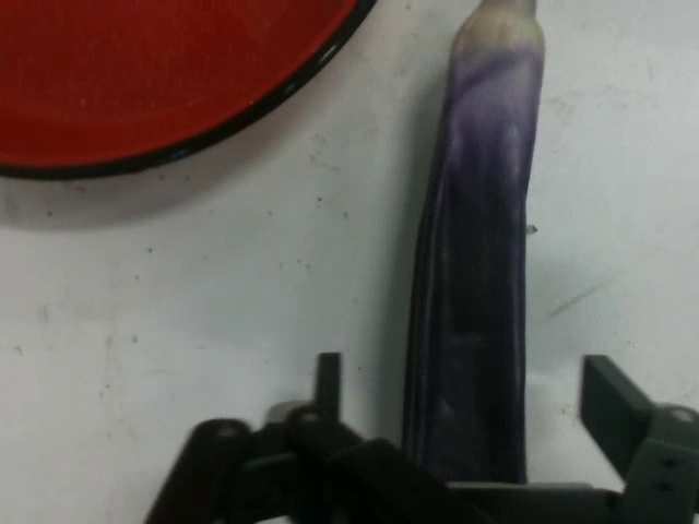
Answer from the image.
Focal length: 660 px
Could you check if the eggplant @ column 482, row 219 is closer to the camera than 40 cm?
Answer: yes
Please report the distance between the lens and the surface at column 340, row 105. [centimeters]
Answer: 23.6 cm
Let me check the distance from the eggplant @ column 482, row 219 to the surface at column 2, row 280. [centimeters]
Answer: 17.6 cm
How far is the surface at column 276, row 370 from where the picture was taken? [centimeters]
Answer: 23.1 cm
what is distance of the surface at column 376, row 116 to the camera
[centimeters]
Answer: 23.4 cm
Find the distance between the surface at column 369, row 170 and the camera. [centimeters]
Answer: 23.3 cm
